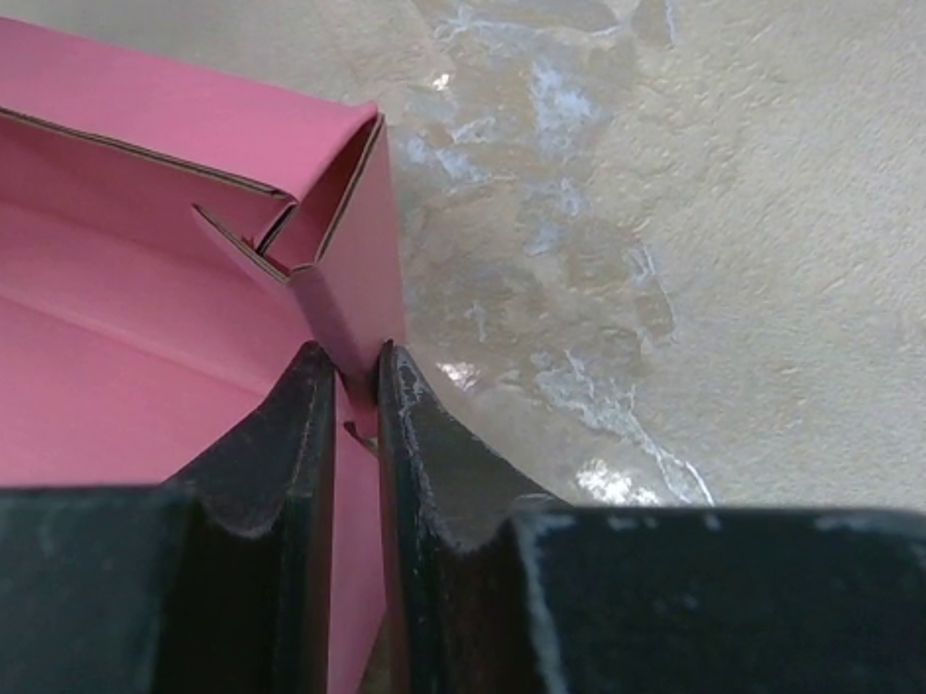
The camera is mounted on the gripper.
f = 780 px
Is the paper box at 136,227 on the gripper's right or left side?
Answer:
left
